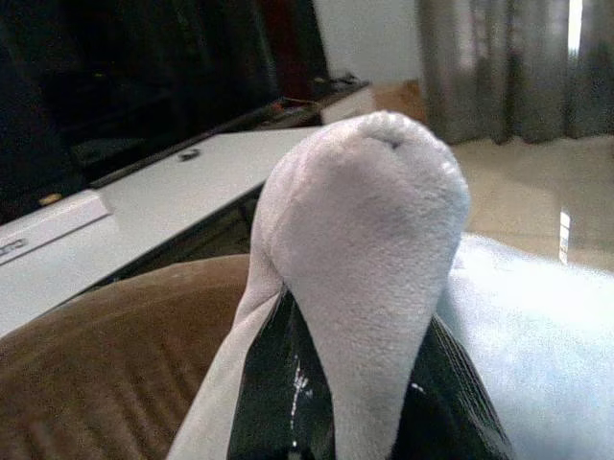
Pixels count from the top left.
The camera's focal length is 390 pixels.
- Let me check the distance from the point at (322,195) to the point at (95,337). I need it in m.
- roughly 0.560 m
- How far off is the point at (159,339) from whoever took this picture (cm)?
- roughly 52.4 cm
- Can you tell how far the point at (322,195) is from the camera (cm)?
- roughly 6.0 cm
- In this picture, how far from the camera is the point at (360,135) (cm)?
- roughly 6.0 cm
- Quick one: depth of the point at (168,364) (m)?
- roughly 0.518 m
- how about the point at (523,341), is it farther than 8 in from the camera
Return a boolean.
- false
